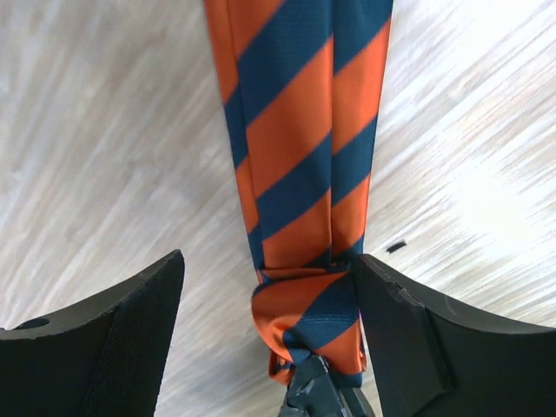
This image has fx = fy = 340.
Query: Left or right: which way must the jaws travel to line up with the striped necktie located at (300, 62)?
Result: right
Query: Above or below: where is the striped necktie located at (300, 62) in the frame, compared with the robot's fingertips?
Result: above
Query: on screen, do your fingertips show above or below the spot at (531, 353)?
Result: above
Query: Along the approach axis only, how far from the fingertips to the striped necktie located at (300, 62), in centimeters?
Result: 3.0
